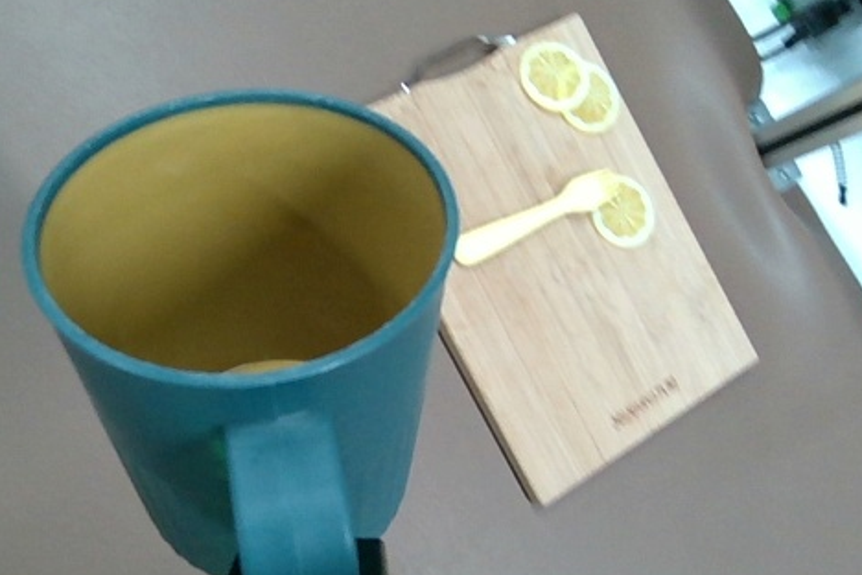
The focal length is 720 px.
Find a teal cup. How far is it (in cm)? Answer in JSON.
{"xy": [238, 251], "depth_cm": 18.6}
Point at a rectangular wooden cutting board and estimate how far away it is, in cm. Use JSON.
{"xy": [582, 340], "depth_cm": 56.3}
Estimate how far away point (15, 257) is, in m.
0.479
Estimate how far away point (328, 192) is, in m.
0.175
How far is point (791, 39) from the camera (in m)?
0.667
